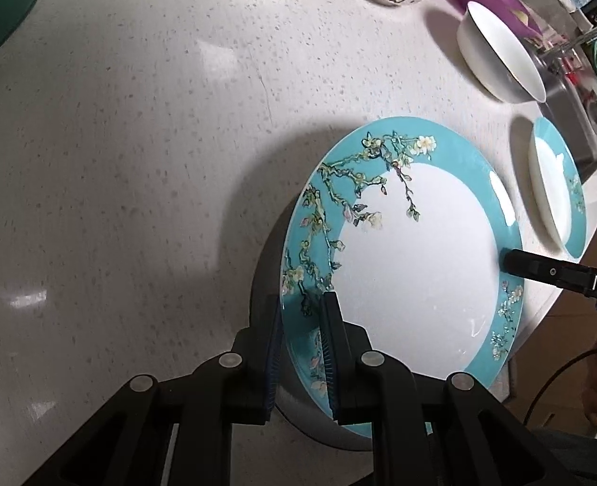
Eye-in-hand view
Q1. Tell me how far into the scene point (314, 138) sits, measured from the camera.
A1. 197mm

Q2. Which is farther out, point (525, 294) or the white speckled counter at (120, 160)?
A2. point (525, 294)

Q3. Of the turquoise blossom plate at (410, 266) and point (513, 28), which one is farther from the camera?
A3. point (513, 28)

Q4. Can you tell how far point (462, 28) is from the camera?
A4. 249mm

